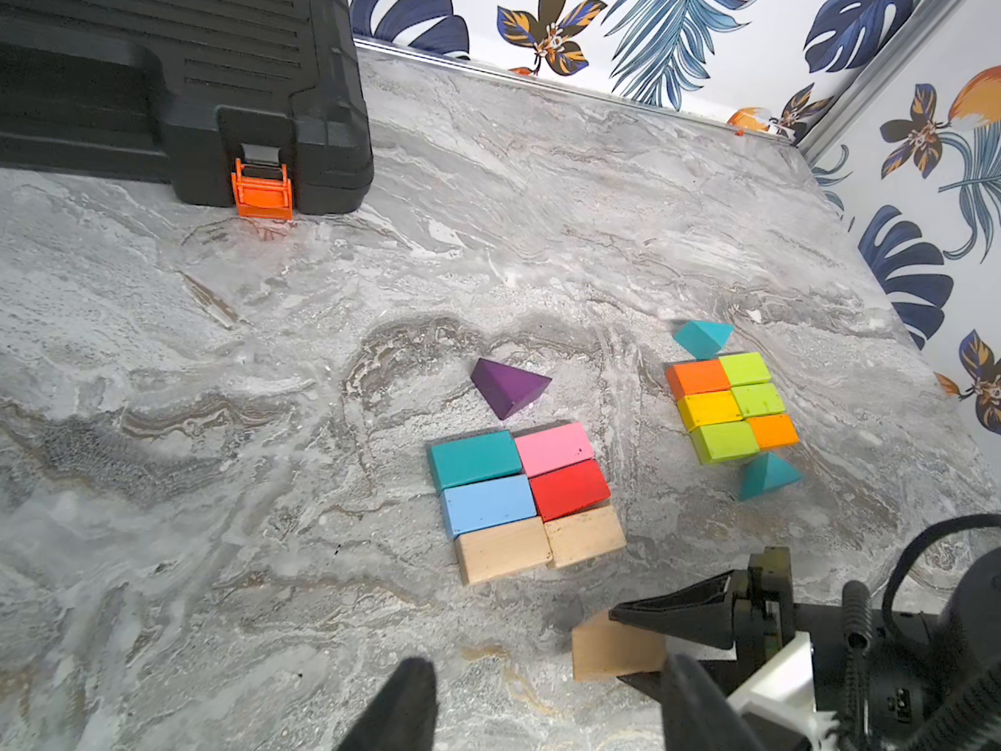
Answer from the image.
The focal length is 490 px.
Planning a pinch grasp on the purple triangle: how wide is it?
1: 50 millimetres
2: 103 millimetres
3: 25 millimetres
1
